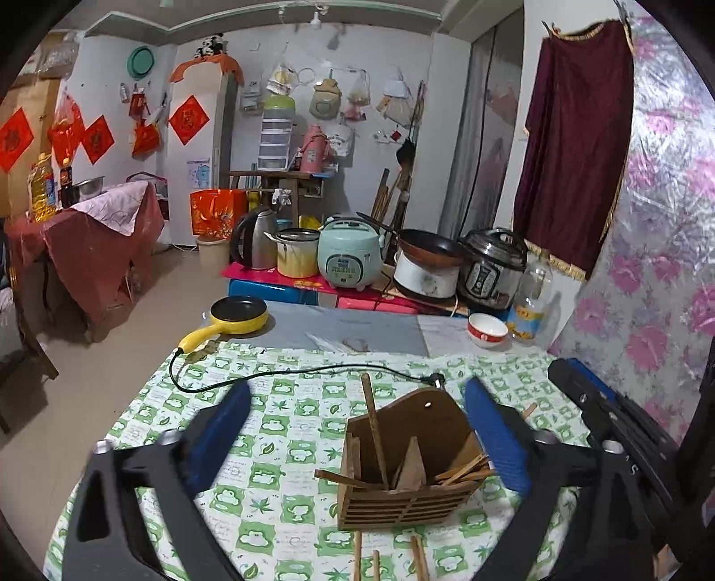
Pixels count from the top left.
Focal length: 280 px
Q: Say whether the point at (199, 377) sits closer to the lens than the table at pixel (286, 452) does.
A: Nope.
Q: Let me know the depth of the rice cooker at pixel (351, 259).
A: Estimated at 82.3 cm.
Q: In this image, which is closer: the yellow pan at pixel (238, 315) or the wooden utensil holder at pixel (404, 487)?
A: The closer one is the wooden utensil holder.
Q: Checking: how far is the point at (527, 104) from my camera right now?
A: It's about 82.9 cm away.
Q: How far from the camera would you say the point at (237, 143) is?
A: Around 198.7 cm.
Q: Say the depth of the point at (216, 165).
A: Looks like 185.2 cm.
